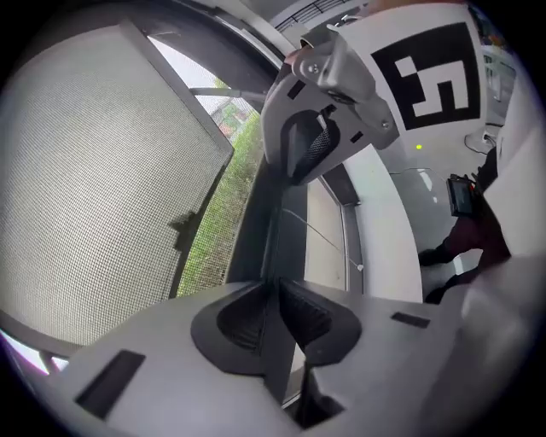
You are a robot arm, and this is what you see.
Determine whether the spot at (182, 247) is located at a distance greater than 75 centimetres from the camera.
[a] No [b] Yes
a
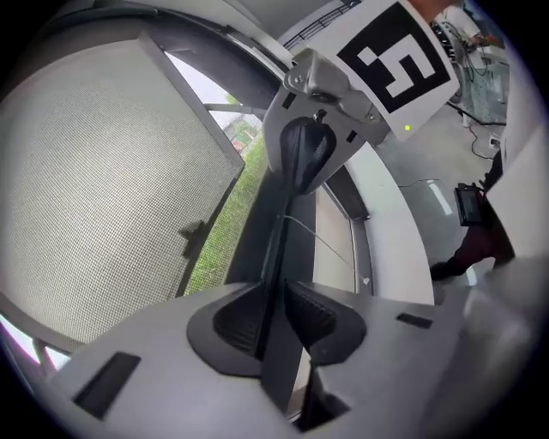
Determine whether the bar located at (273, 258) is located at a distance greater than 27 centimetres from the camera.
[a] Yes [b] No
b
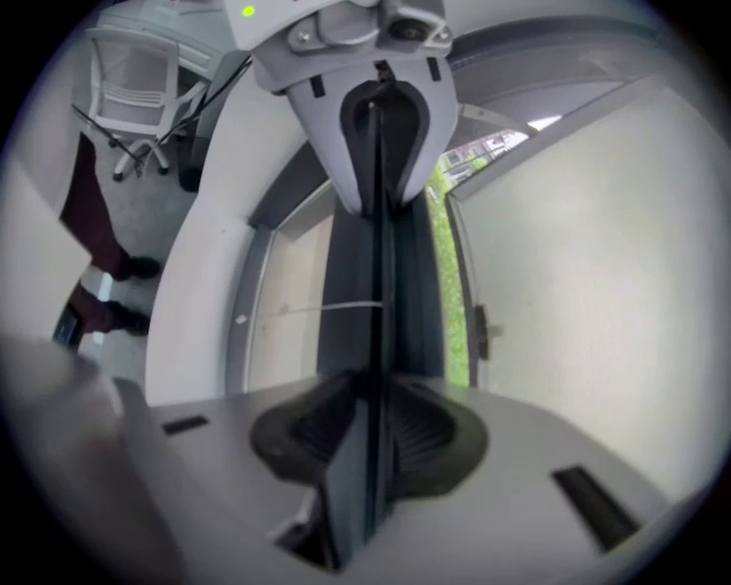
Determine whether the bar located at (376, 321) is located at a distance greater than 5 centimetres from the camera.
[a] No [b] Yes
b
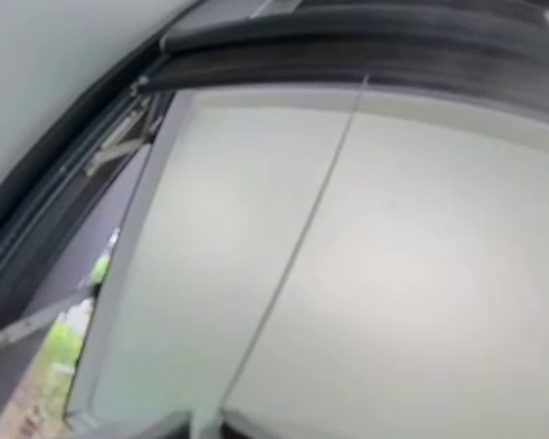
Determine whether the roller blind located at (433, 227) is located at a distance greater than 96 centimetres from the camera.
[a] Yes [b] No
b
